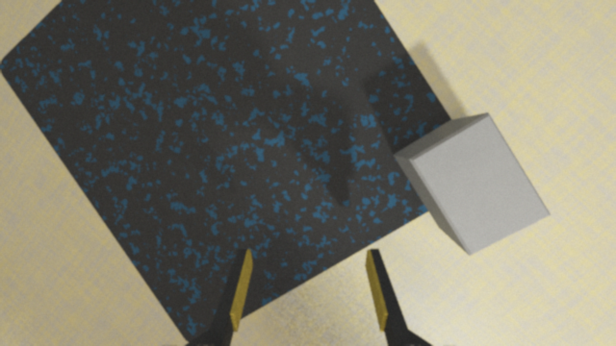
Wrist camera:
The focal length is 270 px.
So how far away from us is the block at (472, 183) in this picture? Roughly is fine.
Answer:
Approximately 13 cm
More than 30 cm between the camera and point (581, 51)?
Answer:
No
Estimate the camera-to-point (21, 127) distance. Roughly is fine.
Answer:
Approximately 22 cm
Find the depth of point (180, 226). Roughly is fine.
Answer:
Approximately 21 cm
